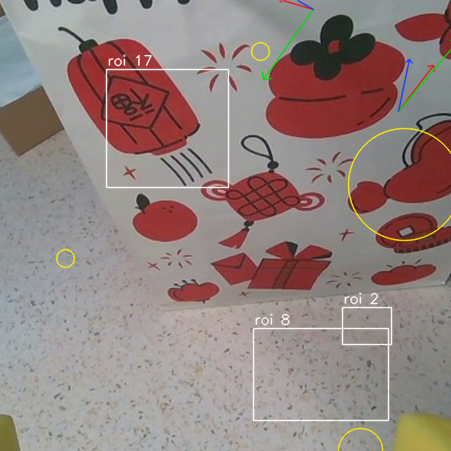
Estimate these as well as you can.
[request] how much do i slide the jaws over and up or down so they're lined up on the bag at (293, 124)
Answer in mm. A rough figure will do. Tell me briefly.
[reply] You'd go 41 millimeters to the right and 33 millimeters up.
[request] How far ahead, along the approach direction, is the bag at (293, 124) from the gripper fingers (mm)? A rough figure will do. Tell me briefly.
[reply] I'd say 148 millimeters.
